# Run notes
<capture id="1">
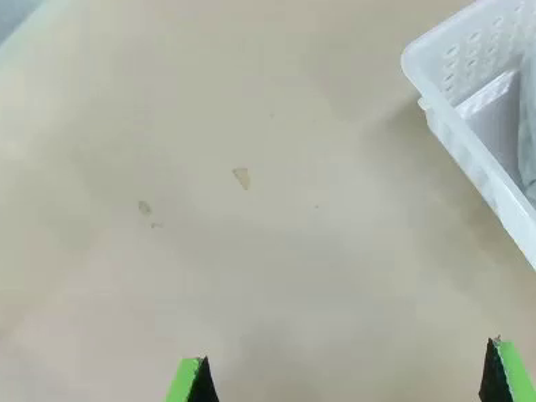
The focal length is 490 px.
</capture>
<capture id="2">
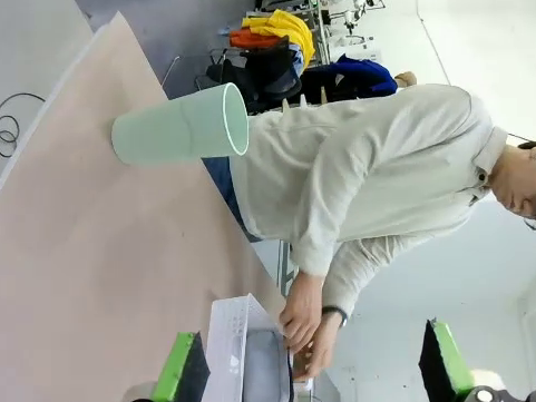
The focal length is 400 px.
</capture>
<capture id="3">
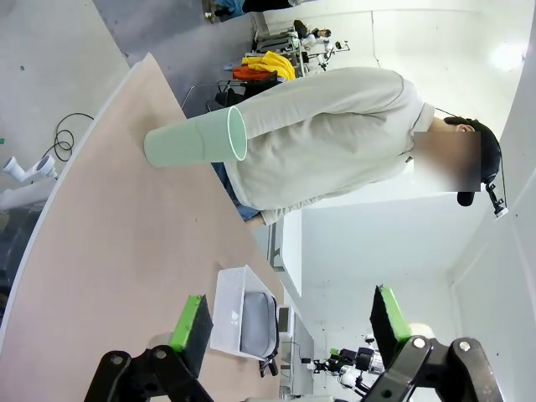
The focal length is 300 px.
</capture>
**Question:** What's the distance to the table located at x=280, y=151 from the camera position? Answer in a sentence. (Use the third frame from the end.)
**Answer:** The range from the camera to the table located at x=280, y=151 is 260 mm.

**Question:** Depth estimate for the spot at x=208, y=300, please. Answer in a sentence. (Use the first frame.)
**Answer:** The spot at x=208, y=300 has a depth from the camera of 257 mm.

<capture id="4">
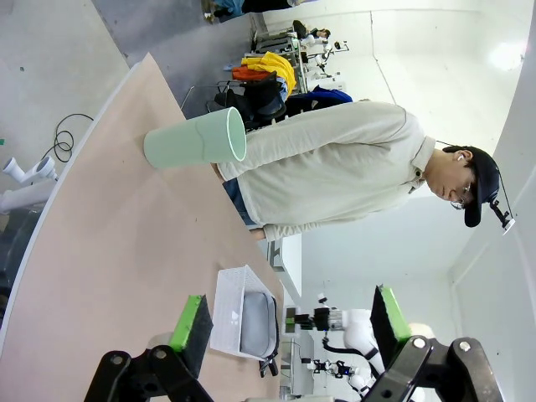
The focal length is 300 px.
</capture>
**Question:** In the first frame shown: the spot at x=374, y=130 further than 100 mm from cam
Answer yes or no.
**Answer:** yes

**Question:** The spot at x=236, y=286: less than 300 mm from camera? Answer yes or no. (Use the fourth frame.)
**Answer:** no

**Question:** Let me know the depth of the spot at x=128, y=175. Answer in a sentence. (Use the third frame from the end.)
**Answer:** The range from the camera to the spot at x=128, y=175 is 513 mm.

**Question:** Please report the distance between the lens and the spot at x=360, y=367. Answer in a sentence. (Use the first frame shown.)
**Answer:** As far as I can tell, the spot at x=360, y=367 is 232 mm from the camera.

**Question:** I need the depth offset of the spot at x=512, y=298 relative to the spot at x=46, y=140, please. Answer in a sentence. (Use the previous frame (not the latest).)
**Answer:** The front-to-back separation from the spot at x=46, y=140 back to the spot at x=512, y=298 is 926 mm.

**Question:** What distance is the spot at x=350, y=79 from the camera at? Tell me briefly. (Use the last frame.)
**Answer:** The scene depth at the spot at x=350, y=79 is 4521 mm.

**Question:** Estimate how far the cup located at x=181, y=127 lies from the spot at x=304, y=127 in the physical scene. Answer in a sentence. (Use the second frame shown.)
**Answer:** A string stretched from the spot at x=304, y=127 to the cup located at x=181, y=127 would measure 468 mm.

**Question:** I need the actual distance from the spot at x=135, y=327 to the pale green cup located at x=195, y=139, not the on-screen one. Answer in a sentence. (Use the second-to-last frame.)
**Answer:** Measured point to point, the spot at x=135, y=327 and the pale green cup located at x=195, y=139 are 302 mm apart.

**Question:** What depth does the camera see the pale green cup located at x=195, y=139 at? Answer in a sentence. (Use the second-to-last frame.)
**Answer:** From the lens, the pale green cup located at x=195, y=139 is about 442 mm away.

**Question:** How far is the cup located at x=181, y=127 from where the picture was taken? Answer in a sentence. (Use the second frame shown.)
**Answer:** The distance between the lens and the cup located at x=181, y=127 is 448 mm.

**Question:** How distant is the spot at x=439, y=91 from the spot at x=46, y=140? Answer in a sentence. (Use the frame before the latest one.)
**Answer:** The spot at x=439, y=91 lies at a distance from the spot at x=46, y=140 of about 4803 mm.

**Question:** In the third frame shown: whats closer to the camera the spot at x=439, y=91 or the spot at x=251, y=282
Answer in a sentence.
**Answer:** In the depth comparison of the spot at x=439, y=91 and the spot at x=251, y=282, the closer one is the spot at x=251, y=282.

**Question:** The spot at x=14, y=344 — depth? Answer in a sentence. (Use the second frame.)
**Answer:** Seen from the camera, the spot at x=14, y=344 lies at a depth of 296 mm.

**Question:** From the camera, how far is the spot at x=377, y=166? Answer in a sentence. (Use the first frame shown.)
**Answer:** From where the picture was taken, the spot at x=377, y=166 is about 245 mm away.

